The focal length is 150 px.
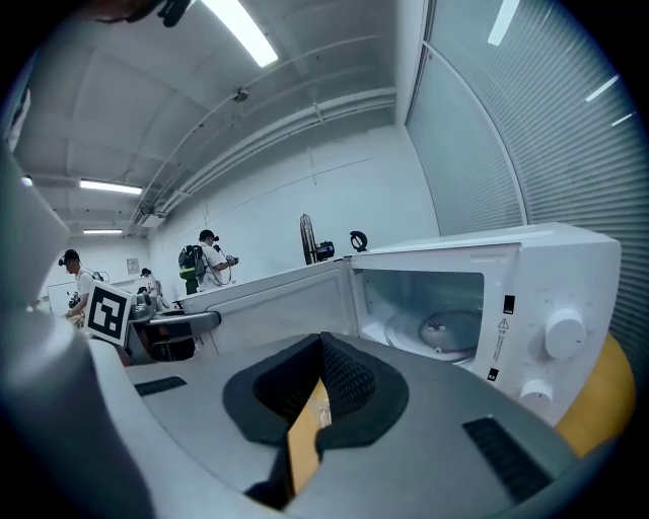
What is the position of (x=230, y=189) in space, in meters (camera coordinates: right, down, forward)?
(-1.711, -1.261, 2.550)

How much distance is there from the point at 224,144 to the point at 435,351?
344.9cm

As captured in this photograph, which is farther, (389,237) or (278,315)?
(389,237)

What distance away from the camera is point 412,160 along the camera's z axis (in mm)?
1572

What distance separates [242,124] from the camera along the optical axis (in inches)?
74.97

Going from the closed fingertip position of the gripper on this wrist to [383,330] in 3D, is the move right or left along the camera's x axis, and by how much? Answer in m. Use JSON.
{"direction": "right", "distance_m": 0.165}

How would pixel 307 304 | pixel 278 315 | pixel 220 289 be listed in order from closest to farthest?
pixel 220 289 < pixel 278 315 < pixel 307 304

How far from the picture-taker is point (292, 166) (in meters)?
2.17

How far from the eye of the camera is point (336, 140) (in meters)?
1.94

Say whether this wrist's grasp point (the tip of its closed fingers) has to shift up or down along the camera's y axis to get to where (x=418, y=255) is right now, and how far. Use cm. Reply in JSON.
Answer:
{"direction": "up", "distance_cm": 5.2}

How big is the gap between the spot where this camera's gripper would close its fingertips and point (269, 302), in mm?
175

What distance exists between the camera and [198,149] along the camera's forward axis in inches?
80.66

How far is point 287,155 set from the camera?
7.158 ft

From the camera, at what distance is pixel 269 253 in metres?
2.34

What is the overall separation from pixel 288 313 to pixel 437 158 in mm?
1708

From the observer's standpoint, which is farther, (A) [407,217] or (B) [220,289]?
(A) [407,217]

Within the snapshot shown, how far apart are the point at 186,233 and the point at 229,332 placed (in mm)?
4204

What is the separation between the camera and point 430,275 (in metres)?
0.44

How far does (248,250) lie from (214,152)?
198.8 cm

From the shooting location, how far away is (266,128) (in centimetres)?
164.9

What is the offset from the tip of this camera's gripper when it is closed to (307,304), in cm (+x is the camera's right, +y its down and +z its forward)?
(-2.0, 4.9, 20.2)

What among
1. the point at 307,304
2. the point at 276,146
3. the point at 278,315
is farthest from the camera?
the point at 276,146

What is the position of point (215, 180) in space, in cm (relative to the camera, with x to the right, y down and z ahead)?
(-221.7, -156.9, 268.3)

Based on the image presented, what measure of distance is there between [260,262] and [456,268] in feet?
8.29

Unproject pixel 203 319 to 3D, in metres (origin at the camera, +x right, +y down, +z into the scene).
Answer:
(-0.164, 0.091, 0.175)

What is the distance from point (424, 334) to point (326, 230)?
1.83m

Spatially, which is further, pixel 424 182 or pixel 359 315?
pixel 424 182
